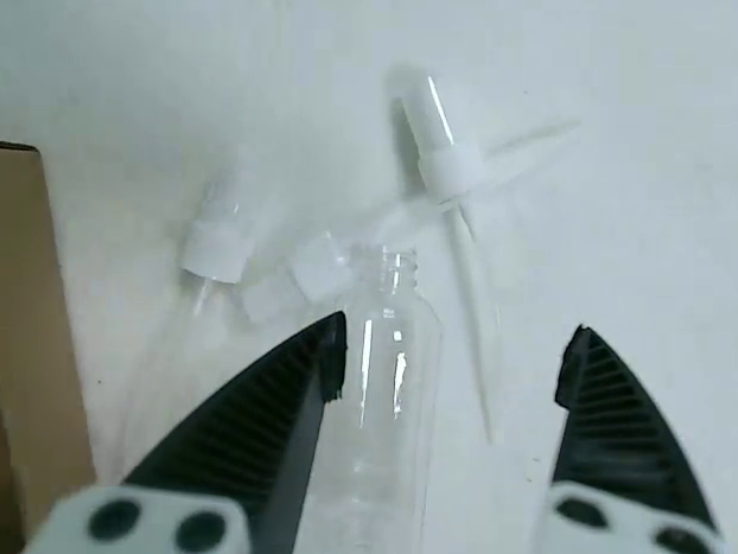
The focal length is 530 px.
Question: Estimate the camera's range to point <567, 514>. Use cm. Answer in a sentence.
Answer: Judging by eye, point <567, 514> is 7 centimeters from the camera.

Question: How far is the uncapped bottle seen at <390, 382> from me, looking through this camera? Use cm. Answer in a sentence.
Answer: The range from the camera to the uncapped bottle seen at <390, 382> is 23 centimeters.

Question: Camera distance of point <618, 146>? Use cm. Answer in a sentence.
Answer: Looking through the camera, point <618, 146> is about 21 centimeters away.

